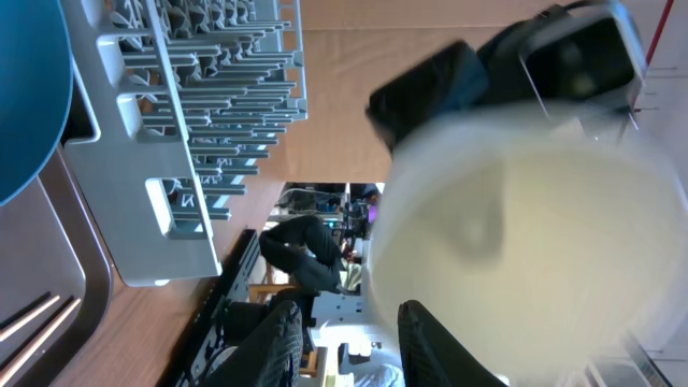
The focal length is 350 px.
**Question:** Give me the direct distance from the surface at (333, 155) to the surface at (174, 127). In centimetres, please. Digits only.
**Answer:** 72.6

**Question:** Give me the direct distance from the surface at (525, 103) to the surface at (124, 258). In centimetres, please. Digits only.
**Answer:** 35.5

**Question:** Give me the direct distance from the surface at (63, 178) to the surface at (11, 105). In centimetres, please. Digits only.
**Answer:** 7.2

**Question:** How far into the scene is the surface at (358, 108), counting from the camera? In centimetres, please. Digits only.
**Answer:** 90.7

